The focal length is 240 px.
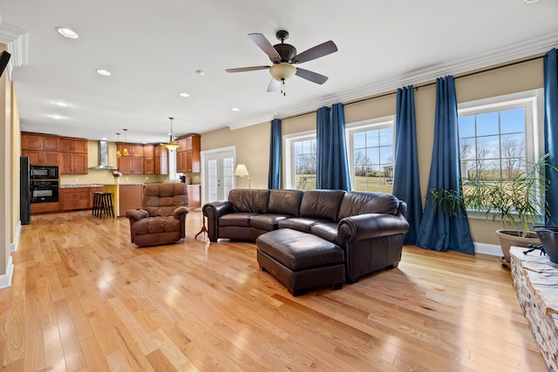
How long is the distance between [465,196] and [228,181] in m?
5.74

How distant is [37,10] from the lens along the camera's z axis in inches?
86.4

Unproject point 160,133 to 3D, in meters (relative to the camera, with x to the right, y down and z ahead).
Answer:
(-3.92, -1.74, 7.91)

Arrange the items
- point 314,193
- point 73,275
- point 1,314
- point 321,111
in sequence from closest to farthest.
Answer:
point 1,314, point 73,275, point 314,193, point 321,111

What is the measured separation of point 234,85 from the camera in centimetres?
407

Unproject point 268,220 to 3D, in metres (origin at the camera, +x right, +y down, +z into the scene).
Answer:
(-0.16, 0.56, 3.83)

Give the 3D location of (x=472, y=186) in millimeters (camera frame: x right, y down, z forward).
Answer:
(2607, 12, 3213)

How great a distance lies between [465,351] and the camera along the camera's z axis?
58.9 inches

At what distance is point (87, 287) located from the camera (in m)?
2.41

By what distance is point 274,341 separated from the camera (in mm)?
1609

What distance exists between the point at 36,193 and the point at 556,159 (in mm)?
11265

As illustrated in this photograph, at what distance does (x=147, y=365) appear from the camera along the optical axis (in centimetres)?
139

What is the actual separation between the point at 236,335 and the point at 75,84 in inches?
182

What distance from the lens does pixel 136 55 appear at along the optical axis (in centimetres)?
303

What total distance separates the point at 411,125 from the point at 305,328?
337 centimetres

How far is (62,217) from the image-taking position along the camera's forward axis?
6.86m

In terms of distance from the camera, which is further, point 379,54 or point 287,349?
point 379,54

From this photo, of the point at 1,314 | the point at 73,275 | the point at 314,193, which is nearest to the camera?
the point at 1,314

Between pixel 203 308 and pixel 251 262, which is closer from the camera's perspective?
pixel 203 308

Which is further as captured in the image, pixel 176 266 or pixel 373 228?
pixel 176 266

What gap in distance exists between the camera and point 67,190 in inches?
304

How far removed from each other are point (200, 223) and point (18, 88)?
4.01 meters

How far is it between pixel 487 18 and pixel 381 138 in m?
2.03
